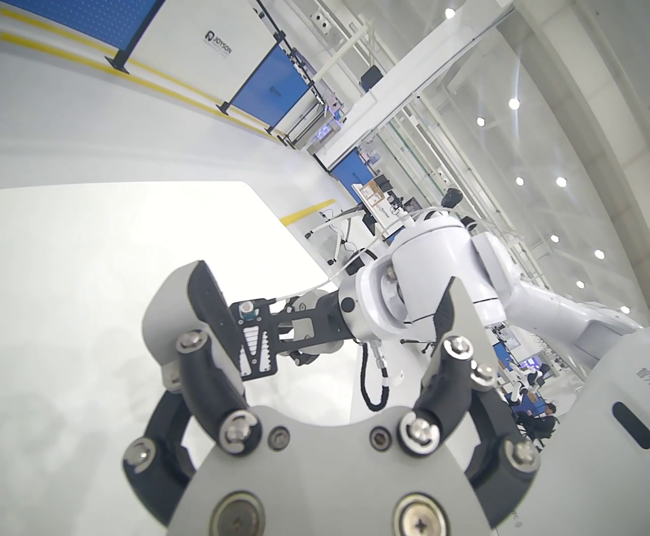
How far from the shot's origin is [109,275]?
286 millimetres

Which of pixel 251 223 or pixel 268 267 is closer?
pixel 268 267

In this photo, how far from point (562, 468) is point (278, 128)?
4803 millimetres

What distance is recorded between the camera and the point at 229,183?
66.9 cm

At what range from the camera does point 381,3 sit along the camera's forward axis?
407.5 centimetres

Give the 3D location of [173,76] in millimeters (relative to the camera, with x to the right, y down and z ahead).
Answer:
(-1498, -1814, 2171)

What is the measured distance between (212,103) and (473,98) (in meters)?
4.772

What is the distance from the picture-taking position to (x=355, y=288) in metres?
0.225

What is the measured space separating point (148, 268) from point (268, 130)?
4.246 meters

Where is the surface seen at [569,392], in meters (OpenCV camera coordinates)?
(4.388, 2.309, 4.101)

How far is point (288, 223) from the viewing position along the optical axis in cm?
251.1

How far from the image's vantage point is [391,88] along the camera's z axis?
4117 mm

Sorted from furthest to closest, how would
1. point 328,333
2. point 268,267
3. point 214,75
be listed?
point 214,75
point 268,267
point 328,333

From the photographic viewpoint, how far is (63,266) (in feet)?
0.817

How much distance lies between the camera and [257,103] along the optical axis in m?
3.243

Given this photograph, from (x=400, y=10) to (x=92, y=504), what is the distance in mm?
6304

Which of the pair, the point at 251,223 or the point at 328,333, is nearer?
the point at 328,333

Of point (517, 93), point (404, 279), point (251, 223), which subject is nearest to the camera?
point (404, 279)

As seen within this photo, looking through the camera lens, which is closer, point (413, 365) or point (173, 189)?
point (173, 189)

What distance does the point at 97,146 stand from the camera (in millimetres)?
1231

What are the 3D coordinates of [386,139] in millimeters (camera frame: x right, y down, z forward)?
(1313, -3016, 5630)

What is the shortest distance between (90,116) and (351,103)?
490.8 centimetres

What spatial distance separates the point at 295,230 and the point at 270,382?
88.18 inches
